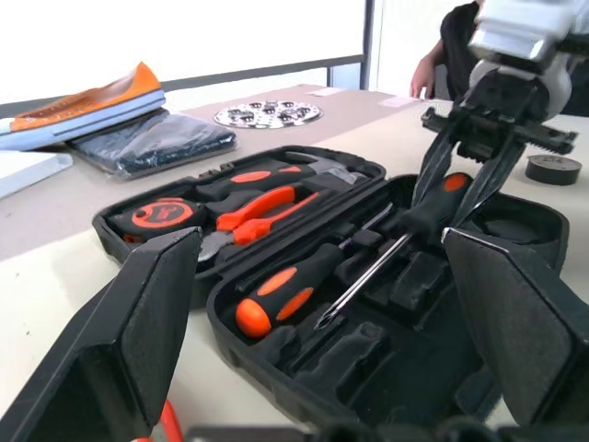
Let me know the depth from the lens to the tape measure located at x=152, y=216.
It's 270 mm away.

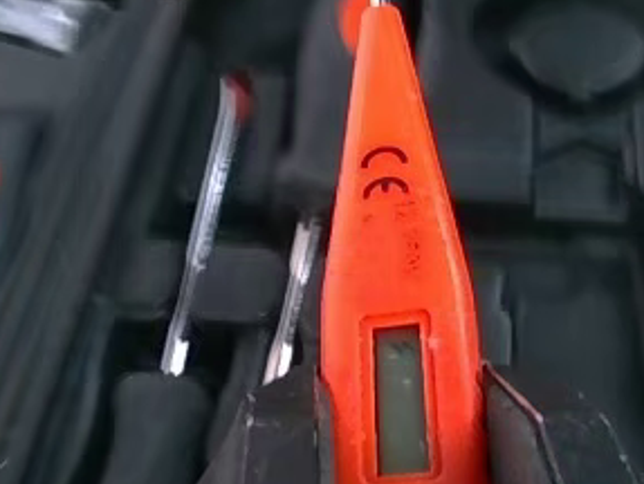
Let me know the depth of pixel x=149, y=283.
It's 187 mm away.

